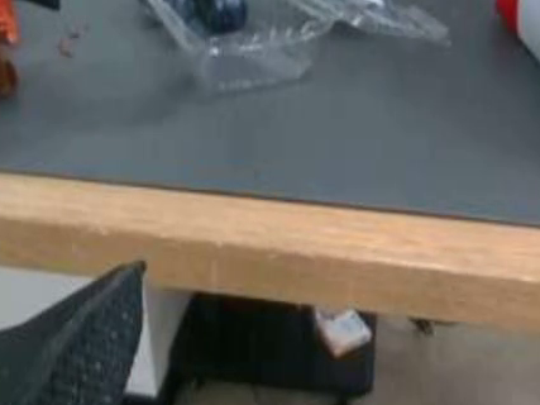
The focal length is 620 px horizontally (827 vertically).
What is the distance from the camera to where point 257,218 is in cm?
28.8

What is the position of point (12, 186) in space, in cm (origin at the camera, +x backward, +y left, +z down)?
(-31.8, 12.5, -0.5)

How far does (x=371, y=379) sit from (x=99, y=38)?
922 millimetres

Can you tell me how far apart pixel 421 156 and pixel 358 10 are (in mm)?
177

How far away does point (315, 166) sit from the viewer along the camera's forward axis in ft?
1.055

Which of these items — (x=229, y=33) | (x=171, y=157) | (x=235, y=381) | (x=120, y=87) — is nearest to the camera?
(x=171, y=157)

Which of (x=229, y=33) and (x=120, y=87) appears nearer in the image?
(x=120, y=87)

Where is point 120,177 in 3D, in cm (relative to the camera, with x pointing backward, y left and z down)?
(-32.0, 7.4, -0.9)

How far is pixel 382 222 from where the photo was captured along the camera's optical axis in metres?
0.280

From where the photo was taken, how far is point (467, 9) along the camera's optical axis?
1.824 ft

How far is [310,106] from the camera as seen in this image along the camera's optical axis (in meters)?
0.385

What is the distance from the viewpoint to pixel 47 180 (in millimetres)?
322

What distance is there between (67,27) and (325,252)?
1.067ft

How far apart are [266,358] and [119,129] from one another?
0.985m

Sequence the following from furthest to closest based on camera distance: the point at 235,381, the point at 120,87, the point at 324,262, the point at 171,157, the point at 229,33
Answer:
the point at 235,381 > the point at 229,33 > the point at 120,87 > the point at 171,157 > the point at 324,262

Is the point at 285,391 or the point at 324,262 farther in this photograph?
the point at 285,391

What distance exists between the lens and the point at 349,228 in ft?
0.909

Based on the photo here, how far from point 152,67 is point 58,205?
0.154m

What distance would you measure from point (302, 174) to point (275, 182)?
16mm

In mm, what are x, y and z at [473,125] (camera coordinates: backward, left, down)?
(-356, -122, -34)

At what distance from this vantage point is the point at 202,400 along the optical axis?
1313 mm

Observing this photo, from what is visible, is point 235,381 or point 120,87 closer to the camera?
point 120,87

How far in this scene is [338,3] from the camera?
1.584 feet
